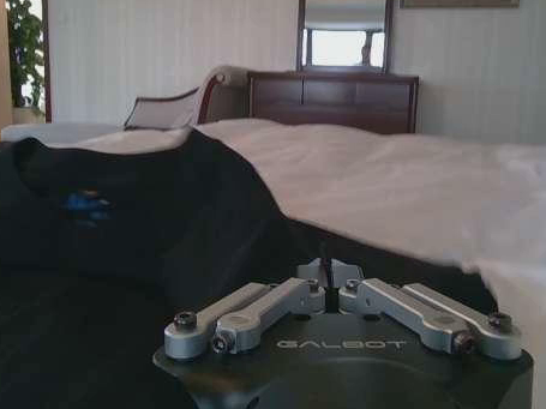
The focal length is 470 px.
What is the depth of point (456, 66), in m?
3.380
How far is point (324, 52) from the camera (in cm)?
359.2
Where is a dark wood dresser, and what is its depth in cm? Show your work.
Location: (376, 102)
Opposite edges: (250, 95), (415, 106)
Span in pixels = √((415 - 250)² + (106 - 95)²) = 165 px
Real span ≈ 113.6 cm
Depth = focal length · real span / span in pixels = 470 · 113.6 / 165 = 323.6 cm
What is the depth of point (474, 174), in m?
0.767
